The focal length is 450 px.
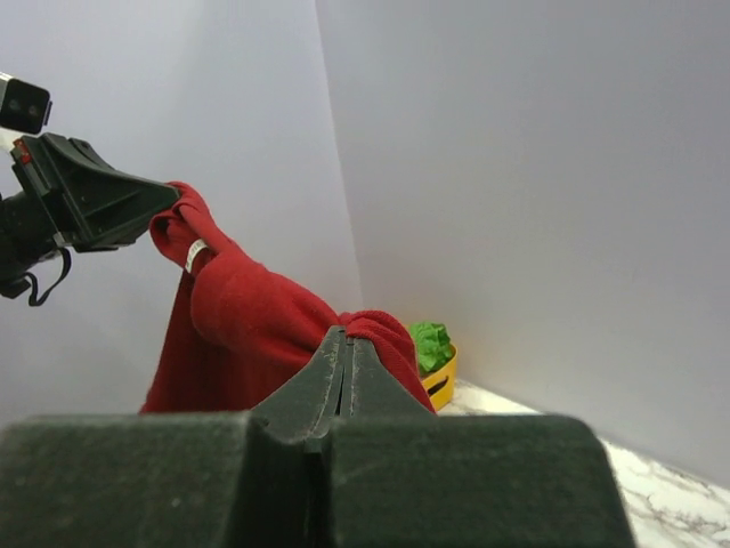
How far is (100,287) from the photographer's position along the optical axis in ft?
2.550

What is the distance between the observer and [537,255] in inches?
31.27

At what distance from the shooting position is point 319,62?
0.996 m

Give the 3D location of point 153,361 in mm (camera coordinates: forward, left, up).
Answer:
(861, 415, -164)

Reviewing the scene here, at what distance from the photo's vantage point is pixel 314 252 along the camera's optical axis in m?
1.084

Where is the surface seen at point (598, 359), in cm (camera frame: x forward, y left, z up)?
(77.9, -40.3, -14.5)

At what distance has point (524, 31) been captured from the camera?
0.676 meters

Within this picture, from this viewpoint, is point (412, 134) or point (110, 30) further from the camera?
point (412, 134)

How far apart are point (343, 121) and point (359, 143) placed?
66mm

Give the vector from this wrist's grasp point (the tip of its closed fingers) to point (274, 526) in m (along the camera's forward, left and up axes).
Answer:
(-0.102, 0.004, -0.007)

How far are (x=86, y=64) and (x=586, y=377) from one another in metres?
1.002

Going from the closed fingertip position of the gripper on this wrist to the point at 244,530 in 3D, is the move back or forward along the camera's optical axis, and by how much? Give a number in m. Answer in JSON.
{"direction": "back", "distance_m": 0.112}

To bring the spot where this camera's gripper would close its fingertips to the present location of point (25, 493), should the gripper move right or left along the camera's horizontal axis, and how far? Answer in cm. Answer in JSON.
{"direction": "left", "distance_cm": 1.8}

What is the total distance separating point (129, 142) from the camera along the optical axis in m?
0.769

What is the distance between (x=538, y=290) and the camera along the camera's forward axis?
2.685 ft

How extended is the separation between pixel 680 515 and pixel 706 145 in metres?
0.532

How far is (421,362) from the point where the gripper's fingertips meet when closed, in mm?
770

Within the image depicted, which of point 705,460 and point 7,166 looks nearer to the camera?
point 7,166

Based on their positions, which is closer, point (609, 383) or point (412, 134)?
point (609, 383)

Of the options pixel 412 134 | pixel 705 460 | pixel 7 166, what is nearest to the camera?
pixel 7 166

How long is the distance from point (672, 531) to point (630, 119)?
0.591 m

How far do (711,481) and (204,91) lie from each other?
3.605 ft

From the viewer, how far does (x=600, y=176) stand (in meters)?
0.671

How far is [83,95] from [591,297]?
0.896 meters

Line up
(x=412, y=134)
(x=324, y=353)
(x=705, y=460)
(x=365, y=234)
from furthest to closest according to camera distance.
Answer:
(x=365, y=234), (x=412, y=134), (x=705, y=460), (x=324, y=353)

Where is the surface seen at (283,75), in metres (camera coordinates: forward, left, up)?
(0.941, 0.179, 0.423)

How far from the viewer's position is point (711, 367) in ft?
2.140
